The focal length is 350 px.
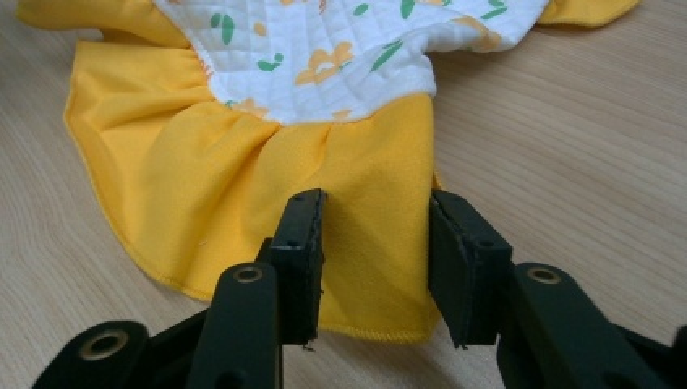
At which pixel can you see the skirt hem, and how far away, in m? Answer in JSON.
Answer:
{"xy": [245, 162], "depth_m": 0.127}

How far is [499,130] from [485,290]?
10.7 cm

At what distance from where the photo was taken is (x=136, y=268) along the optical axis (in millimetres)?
133

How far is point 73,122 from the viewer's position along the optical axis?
0.18 meters

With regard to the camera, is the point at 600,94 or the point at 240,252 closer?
the point at 240,252

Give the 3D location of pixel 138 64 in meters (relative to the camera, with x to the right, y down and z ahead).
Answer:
(-0.107, -0.068, 0.184)

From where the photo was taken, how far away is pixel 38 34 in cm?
23.2

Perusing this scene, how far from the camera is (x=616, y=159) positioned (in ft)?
0.47

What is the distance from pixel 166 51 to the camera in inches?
7.34

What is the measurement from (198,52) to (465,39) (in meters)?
0.13

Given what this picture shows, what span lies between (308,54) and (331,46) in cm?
1.2

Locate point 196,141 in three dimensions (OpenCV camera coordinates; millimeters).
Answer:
(-57, -20, 138)

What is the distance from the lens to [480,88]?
171mm

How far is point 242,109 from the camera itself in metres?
0.16

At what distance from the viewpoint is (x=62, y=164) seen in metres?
0.17

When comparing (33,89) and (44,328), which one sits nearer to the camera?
(44,328)

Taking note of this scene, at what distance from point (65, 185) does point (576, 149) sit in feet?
0.74

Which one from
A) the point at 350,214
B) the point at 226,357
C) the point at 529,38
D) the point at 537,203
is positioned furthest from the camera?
the point at 529,38
